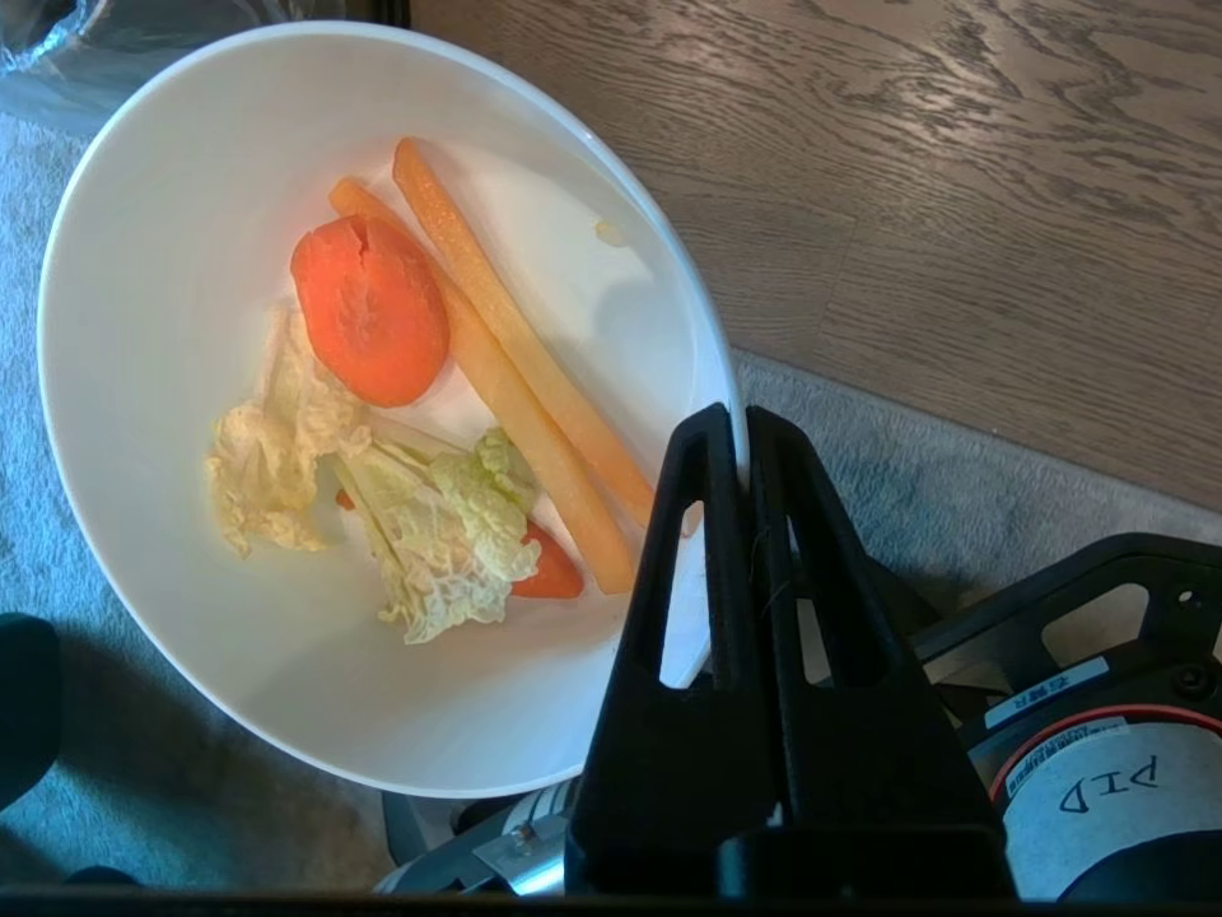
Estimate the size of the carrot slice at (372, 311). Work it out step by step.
Physical size ≈ 3.5 cm
Edge pixels: (345, 217), (400, 404)
Apparent size = √((400 − 345)² + (404 − 217)²) = 195 px
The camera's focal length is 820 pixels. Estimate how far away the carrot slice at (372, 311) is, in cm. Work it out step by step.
Depth = focal length × physical size ÷ apparent size = 820 × 3.5 ÷ 195 = 14.7 cm
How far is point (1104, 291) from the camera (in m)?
0.69
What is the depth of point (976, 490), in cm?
76.0
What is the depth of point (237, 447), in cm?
15.6
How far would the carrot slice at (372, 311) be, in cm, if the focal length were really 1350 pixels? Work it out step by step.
Depth = focal length × physical size ÷ apparent size = 1350 × 3.5 ÷ 195 = 24.2 cm
